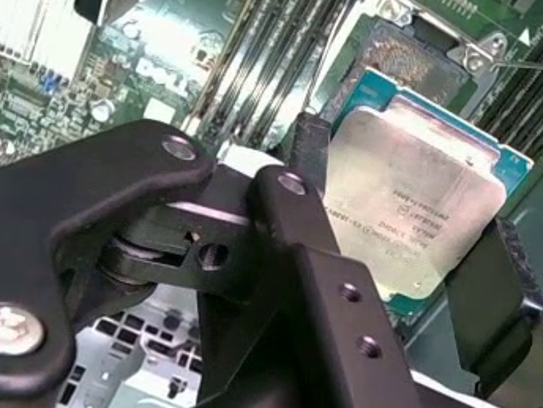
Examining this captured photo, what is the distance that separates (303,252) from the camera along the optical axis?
92mm

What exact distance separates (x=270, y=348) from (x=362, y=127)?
63 millimetres

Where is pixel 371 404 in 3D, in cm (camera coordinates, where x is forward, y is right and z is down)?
(7.0, 1.1, 2.3)

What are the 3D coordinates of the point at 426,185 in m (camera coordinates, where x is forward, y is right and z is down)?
(0.143, 0.036, -0.004)

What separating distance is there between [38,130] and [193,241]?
260 mm

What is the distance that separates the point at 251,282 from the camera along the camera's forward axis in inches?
4.45

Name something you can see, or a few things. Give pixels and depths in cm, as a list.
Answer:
- cpu [415, 190]: 14.4 cm

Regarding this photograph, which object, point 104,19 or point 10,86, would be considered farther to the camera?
point 10,86

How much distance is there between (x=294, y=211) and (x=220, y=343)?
0.086 feet

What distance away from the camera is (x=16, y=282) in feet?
0.236

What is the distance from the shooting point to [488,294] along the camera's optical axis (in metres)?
0.137

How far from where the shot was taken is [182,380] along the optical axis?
311mm

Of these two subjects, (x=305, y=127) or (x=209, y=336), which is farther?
(x=305, y=127)

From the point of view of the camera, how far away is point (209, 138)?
0.326 m

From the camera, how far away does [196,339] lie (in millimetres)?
407

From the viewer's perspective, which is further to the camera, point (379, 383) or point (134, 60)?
point (134, 60)

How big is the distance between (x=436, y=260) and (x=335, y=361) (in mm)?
86

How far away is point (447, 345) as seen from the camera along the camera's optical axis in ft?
1.077
